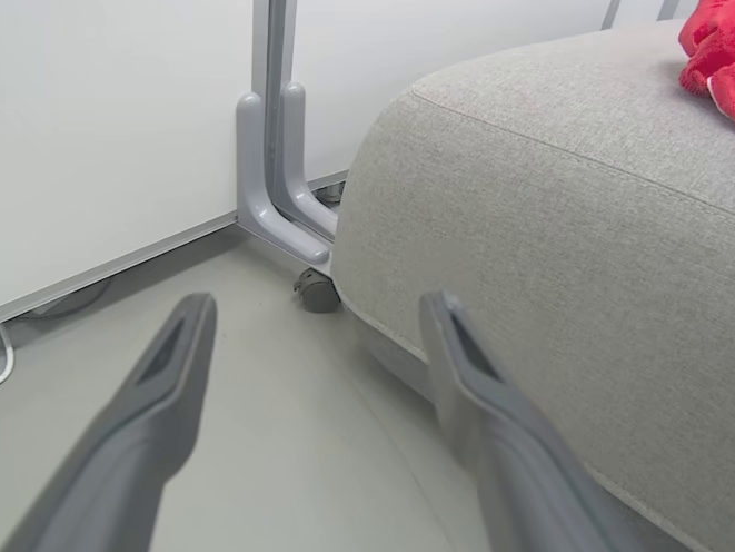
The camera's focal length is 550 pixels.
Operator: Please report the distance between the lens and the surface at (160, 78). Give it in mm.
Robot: Approx. 567 mm
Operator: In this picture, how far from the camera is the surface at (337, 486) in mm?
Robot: Approx. 523 mm
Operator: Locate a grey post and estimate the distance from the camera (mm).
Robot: (275, 50), 686 mm
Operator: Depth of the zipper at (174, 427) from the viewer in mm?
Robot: I can't see the zipper here.
